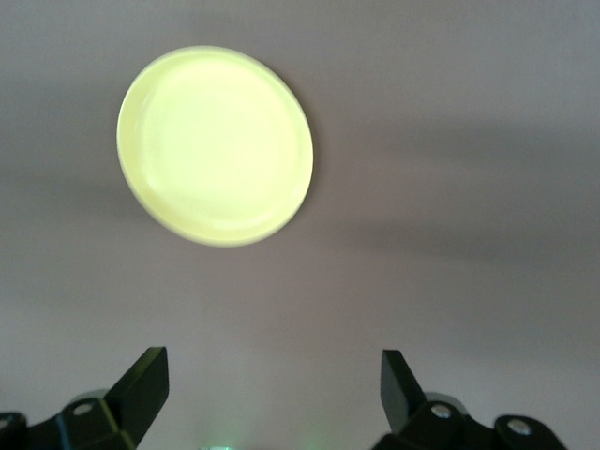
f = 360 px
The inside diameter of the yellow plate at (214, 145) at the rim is 6.9 in.
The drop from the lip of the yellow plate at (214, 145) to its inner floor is 0.4 in.
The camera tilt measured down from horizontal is 64°.
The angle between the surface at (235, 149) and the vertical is 89°.
